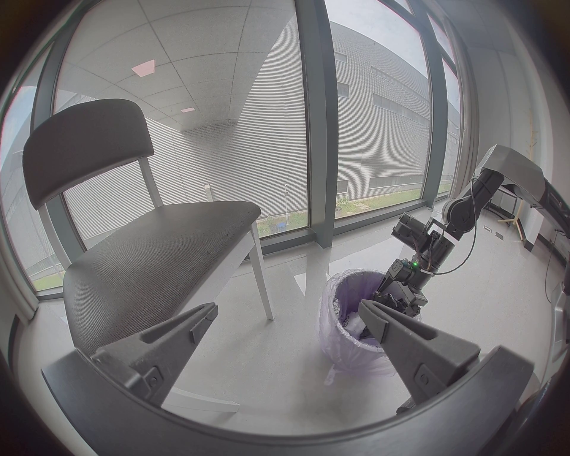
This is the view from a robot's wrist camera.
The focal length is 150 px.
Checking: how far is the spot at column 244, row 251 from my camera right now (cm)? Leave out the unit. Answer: 29.5
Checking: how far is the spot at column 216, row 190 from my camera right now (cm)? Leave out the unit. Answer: 67.9
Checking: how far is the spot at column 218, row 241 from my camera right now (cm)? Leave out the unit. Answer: 20.2
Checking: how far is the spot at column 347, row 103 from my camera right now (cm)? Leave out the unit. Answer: 67.3
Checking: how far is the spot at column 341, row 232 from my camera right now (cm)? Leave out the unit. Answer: 96.4
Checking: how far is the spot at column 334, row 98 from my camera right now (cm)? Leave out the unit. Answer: 50.5
